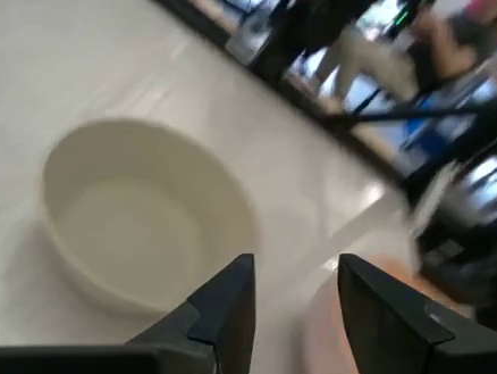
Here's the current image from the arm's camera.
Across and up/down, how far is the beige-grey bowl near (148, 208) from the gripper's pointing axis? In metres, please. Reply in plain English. It's 0.118 m left and 0.062 m down.
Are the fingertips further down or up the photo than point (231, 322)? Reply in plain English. In the photo, the fingertips appear further up.
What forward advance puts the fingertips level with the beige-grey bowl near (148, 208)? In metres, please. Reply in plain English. Approximately 0.225 m.
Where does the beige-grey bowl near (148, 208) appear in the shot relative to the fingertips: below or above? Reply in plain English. The beige-grey bowl near (148, 208) appears above the fingertips in the shot.
